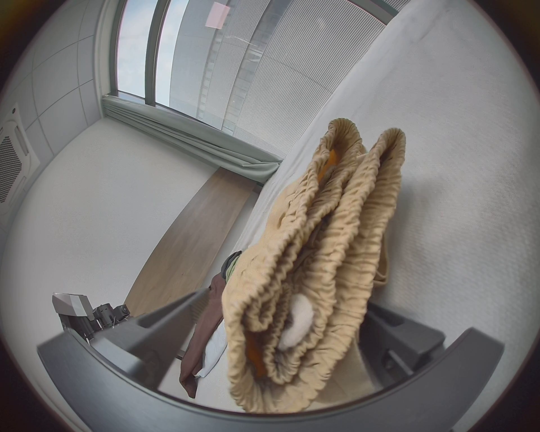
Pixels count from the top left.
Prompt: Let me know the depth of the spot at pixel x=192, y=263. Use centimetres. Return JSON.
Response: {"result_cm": 84.5}

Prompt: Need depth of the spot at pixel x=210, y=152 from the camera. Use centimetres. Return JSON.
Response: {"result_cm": 113.2}

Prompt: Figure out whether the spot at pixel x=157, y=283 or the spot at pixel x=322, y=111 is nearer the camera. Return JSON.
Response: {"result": "spot at pixel x=322, y=111"}

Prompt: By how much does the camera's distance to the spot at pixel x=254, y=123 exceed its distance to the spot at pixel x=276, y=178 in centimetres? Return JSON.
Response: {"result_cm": 19.9}

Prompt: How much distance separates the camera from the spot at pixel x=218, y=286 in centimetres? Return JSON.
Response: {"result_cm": 43.9}

